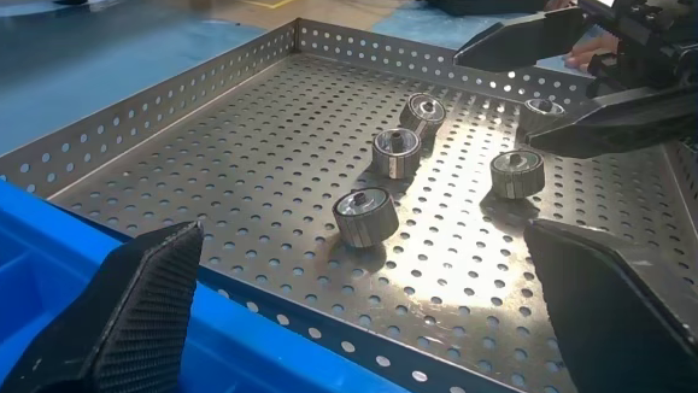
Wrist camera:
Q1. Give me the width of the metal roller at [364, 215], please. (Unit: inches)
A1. 1.4 in

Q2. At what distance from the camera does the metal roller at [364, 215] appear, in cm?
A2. 27.4 cm

